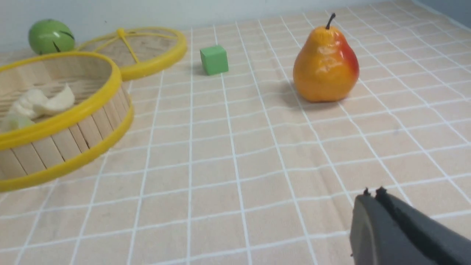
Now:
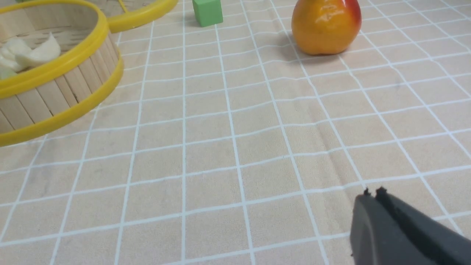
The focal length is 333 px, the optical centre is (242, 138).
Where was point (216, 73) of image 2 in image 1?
[221, 119]
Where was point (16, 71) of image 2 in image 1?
[32, 119]
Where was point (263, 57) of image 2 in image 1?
[266, 103]
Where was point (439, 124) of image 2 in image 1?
[439, 169]
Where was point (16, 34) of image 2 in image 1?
[33, 83]
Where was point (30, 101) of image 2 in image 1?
[44, 147]
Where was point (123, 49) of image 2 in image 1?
[133, 96]
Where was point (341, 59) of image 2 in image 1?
[341, 106]
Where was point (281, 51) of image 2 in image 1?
[283, 98]
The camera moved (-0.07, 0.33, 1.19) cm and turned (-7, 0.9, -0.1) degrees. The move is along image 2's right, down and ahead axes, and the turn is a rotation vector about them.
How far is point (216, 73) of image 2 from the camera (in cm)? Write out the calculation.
Match in image 1: (221, 119)
Lens distortion: small
Without the rotation = (221, 119) rotated by (7, -0.9, 0.1) degrees = (215, 78)
Disparity in y = 78 − 73 = 5 px, too small to triangulate
Depth ≈ 40.5 cm
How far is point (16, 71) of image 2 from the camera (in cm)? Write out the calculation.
Match in image 1: (32, 119)
Lens distortion: small
Without the rotation = (32, 119) rotated by (7, -0.9, 0.1) degrees = (21, 77)
Disparity in y = 77 − 71 = 6 px, too small to triangulate
Depth ≈ 39.2 cm
